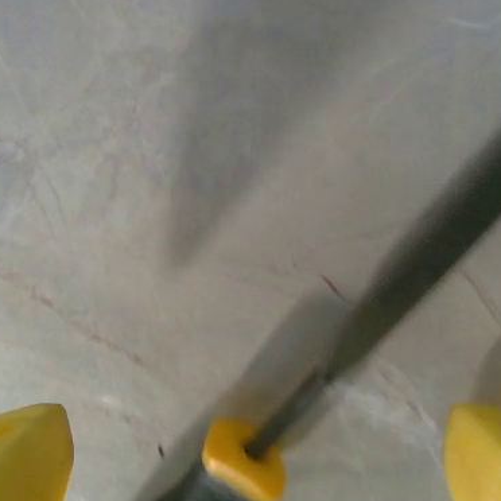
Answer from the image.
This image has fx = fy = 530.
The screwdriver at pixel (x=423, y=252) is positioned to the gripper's right.
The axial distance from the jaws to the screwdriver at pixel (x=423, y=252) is 0.008 meters.
